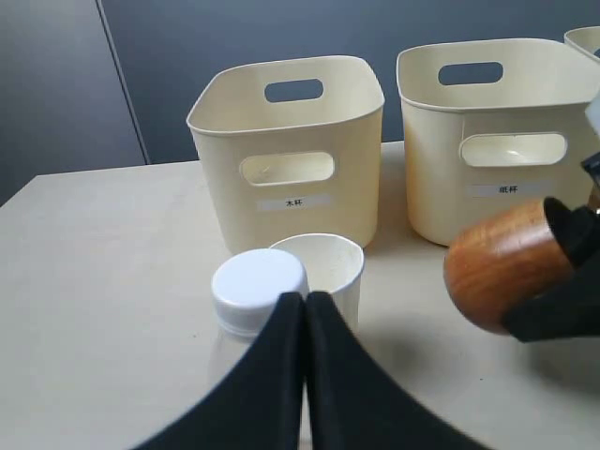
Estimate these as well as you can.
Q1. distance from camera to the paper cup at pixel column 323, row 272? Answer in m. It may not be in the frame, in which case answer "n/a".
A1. 0.345

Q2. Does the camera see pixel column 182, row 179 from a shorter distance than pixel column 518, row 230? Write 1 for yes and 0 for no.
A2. 0

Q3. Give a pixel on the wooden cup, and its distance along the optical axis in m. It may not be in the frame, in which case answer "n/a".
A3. column 502, row 264, 0.267 m

